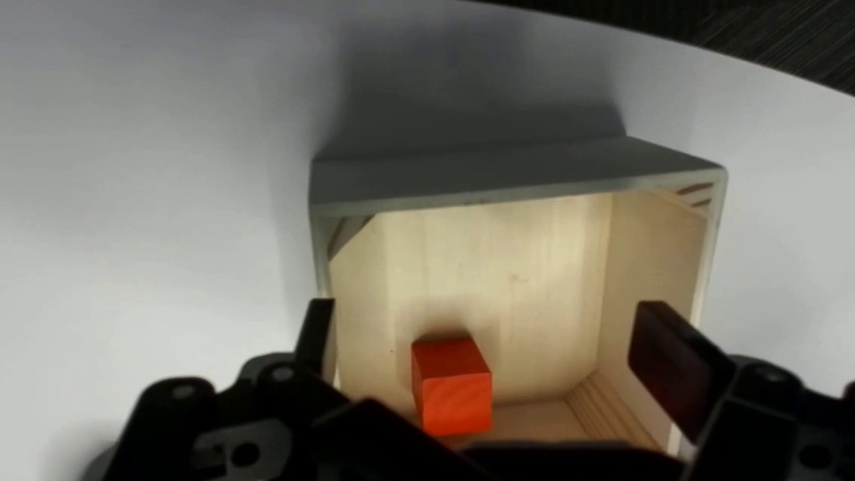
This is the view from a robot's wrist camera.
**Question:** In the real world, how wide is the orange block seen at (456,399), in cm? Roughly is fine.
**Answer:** 3 cm

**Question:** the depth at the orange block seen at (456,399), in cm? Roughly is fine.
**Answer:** 24 cm

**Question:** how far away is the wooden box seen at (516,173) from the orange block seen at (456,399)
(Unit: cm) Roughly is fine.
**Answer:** 10 cm

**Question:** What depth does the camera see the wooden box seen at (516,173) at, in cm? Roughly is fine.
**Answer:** 18 cm

